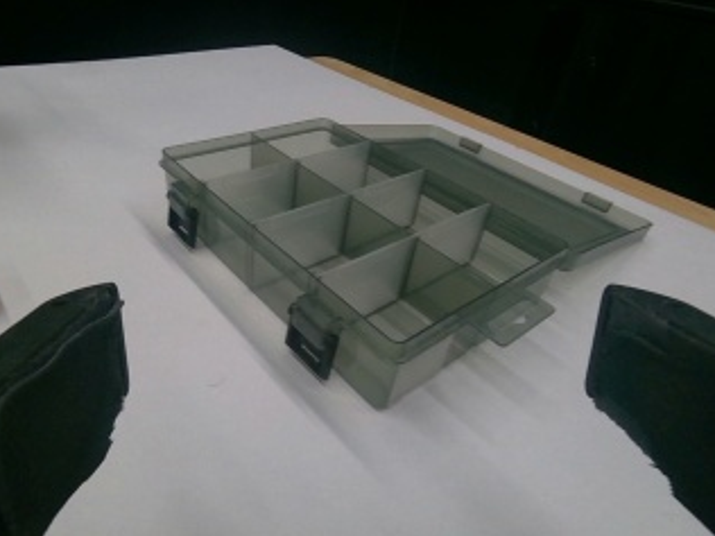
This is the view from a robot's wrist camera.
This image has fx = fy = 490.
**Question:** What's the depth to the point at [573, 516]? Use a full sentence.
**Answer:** From where the picture was taken, the point at [573, 516] is about 18.3 cm away.

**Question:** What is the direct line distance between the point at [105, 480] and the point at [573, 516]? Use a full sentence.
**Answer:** Measured in 3D, the distance from the point at [105, 480] to the point at [573, 516] is 16.6 cm.

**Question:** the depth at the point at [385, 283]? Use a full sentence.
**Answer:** The z-distance from the camera to the point at [385, 283] is 24.5 cm.

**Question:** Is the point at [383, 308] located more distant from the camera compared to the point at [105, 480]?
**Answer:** yes

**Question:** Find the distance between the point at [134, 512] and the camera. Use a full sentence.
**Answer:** In this image, the depth of the point at [134, 512] is roughly 15.6 cm.

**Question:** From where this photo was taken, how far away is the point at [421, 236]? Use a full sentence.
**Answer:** Seen from the camera, the point at [421, 236] lies at a depth of 24.7 cm.

